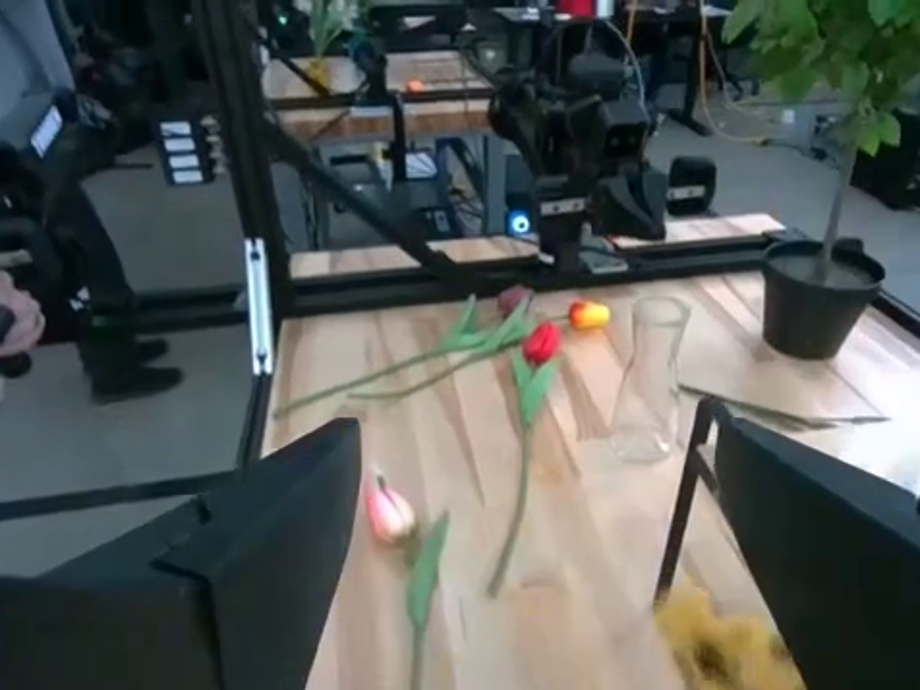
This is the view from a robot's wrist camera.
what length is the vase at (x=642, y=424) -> 14.9 centimetres
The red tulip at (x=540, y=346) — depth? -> 67.2 centimetres
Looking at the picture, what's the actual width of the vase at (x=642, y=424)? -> 4.6 centimetres
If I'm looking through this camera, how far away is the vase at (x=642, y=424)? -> 55.7 centimetres
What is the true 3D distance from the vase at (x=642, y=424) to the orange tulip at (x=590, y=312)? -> 21.1 centimetres
